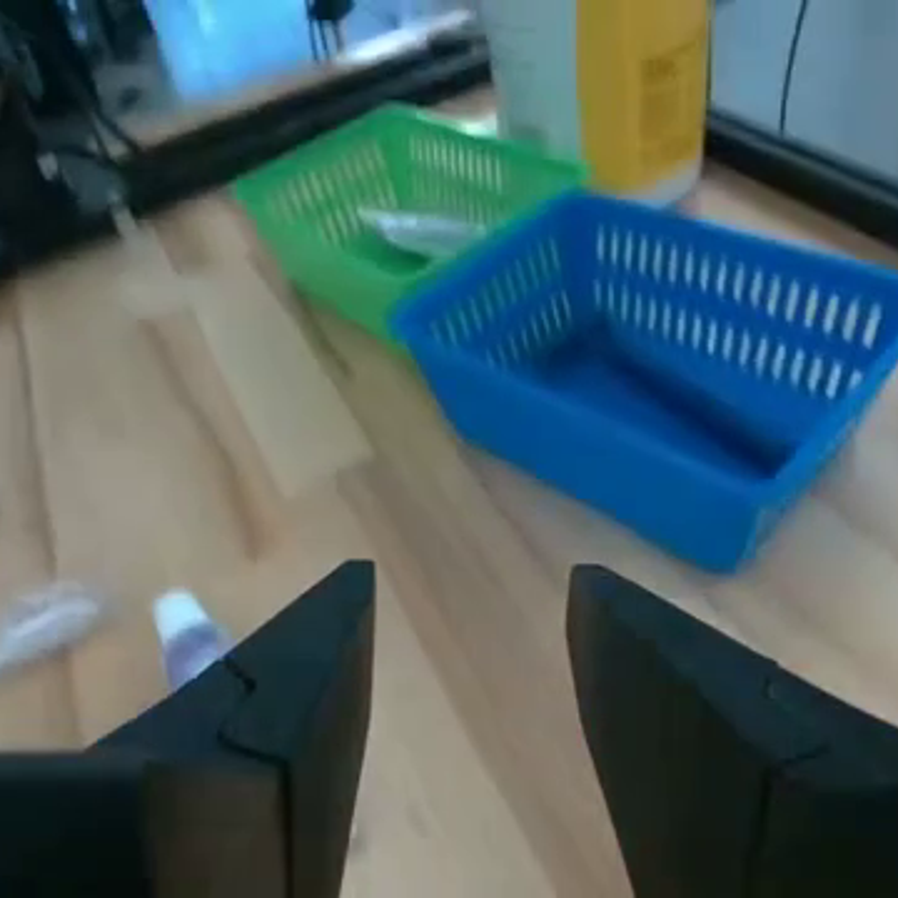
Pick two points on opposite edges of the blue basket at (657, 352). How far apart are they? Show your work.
Physical size: about 11.5 cm
Edge pixels: (571, 493), (715, 228)
Size in the image = sqrt((715 - 571)^2 + (493 - 228)^2) = 302 px
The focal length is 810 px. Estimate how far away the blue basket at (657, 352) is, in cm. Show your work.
Depth = focal length * physical size / size in the image = 810 * 11.5 / 302 = 30.8 cm
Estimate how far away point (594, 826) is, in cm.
21.2
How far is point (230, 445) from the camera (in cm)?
35.3
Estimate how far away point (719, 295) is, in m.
0.310
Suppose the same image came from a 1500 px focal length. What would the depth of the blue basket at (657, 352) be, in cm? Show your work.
Depth = focal length * physical size / size in the image = 1500 * 11.5 / 302 = 57.1 cm
